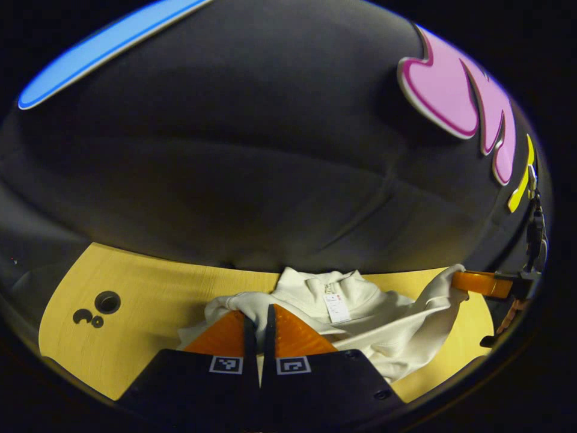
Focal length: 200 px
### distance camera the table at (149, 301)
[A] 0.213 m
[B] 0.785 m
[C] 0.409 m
A

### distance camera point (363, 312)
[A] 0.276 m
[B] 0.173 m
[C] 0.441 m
A

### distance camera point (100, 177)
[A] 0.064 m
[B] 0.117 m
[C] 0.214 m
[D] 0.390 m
B

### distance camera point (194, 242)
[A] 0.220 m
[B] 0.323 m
A

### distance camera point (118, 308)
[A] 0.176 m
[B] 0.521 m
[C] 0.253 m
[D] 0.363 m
A

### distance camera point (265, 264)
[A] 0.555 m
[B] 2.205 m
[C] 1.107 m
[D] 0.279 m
D

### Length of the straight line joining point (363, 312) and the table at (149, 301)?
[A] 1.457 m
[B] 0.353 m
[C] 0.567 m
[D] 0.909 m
B

